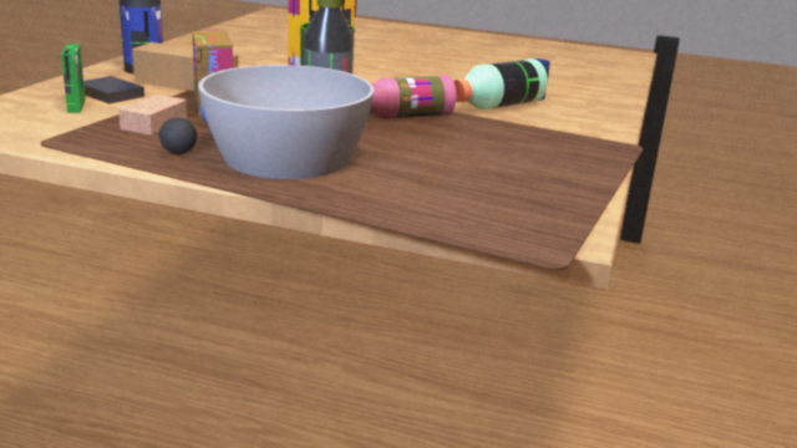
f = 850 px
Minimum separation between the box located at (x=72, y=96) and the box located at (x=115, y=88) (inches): 0.5
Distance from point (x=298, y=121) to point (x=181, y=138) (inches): 5.9
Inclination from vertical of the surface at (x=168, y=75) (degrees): 0
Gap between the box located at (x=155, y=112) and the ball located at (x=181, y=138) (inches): 2.0
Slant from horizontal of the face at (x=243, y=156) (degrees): 69
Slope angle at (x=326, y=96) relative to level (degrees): 75
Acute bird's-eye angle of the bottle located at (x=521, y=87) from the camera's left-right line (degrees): 36
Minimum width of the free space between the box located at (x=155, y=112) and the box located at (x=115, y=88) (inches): 3.1
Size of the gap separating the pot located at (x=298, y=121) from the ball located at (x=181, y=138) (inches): 0.7
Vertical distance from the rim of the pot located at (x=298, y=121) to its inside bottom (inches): 3.1
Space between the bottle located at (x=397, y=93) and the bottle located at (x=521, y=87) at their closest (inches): 0.4
